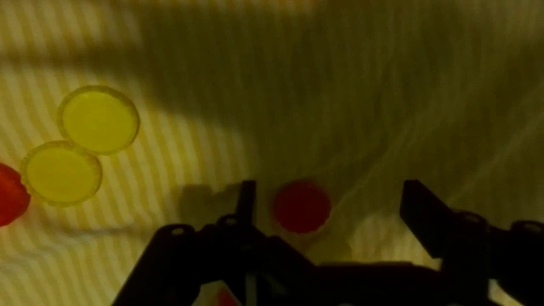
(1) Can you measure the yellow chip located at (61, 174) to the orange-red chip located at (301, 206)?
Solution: about 11.9 centimetres
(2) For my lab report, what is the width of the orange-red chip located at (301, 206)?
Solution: about 3.4 centimetres
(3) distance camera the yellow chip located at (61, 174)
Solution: about 14.5 centimetres
